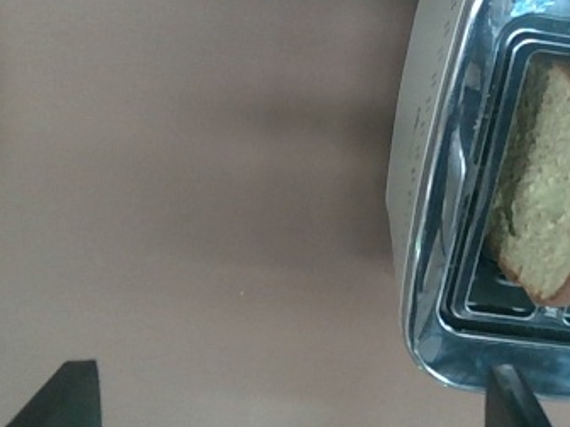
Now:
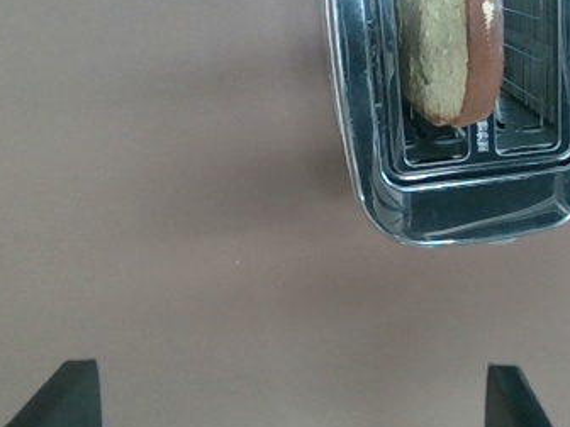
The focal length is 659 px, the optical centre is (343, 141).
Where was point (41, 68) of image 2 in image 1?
[89, 53]
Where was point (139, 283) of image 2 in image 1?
[137, 288]
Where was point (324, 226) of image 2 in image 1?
[340, 280]
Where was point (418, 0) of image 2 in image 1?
[530, 147]
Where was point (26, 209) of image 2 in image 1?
[38, 188]
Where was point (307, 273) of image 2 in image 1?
[310, 320]
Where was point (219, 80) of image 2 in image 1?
[273, 113]
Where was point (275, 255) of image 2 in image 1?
[282, 295]
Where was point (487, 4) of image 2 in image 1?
out of view
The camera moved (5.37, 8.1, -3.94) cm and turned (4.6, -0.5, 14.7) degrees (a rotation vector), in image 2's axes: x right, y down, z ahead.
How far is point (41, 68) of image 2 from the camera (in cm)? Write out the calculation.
Same point in image 1: (89, 53)
Lens distortion: small
Corrected for the turn = (89, 53) rotated by (-4.6, 0.5, -14.7) degrees = (89, 172)
Disparity in y = 172 - 68 = 104 px
Pixels from centre = 172 - 141 = 31 px
Depth = (focal length · move down - pixels from centre · move ahead) / disparity = (659 · 8.1 - 31 · (-3.94)) / 104 = (5337.9 - (-122.14)) / 104 = 5460.04 / 104 = 52.5 cm
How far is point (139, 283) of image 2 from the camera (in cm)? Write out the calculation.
Same point in image 1: (137, 288)
Lens distortion: small
Corrected for the turn = (137, 288) rotated by (-4.6, 0.5, -14.7) degrees = (190, 392)
Disparity in y = 392 - 283 = 109 px
Pixels from centre = 392 - 141 = 251 px
Depth = (focal length · move down - pixels from centre · move ahead) / disparity = (659 · 8.1 - 251 · (-3.94)) / 109 = (5337.9 - (-988.94)) / 109 = 6326.84 / 109 = 58.0 cm
